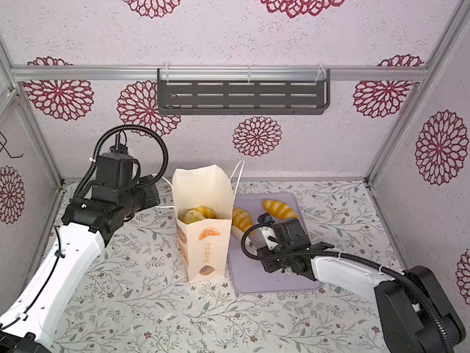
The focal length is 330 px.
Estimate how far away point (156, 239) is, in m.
1.070
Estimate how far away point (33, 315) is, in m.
0.430
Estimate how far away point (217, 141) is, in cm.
116.8
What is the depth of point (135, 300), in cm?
94.4
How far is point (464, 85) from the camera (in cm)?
85.4
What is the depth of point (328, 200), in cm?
117.8
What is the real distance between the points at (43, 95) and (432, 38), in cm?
111.3
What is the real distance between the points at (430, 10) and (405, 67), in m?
0.150
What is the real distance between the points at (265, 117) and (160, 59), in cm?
38.8
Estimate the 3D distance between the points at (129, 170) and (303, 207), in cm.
74.4
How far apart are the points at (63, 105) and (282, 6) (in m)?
0.696
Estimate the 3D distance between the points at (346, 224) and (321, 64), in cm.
51.7
